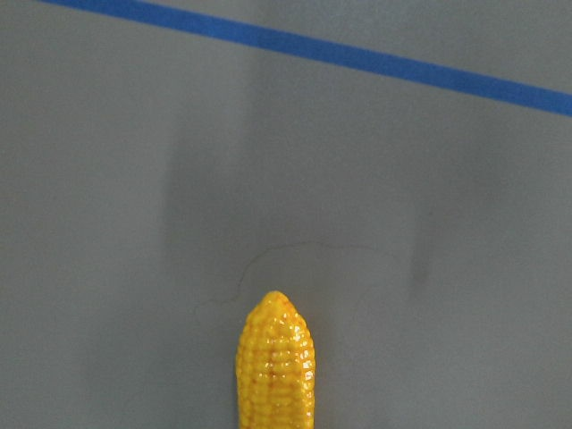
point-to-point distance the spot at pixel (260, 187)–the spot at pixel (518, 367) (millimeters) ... 151
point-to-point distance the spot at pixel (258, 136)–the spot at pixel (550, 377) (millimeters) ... 181
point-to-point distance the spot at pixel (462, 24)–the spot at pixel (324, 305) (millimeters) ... 141
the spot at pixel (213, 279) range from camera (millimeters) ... 196
